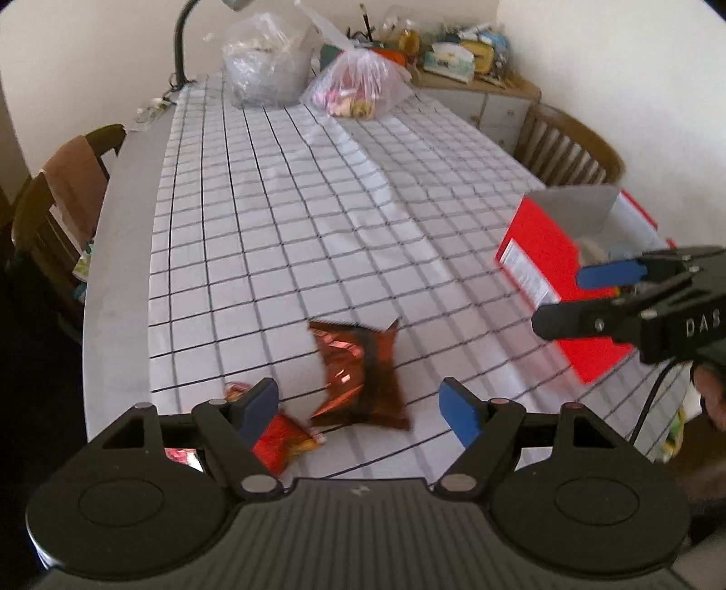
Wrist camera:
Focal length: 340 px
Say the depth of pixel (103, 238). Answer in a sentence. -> It's about 38.2 cm away.
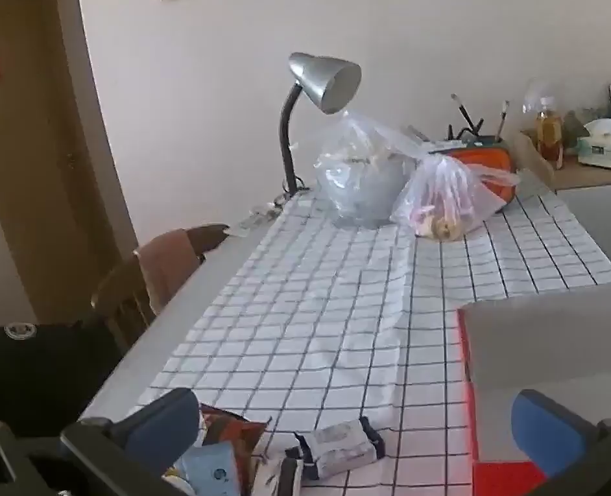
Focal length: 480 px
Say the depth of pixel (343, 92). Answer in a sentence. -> It's about 110.6 cm away.
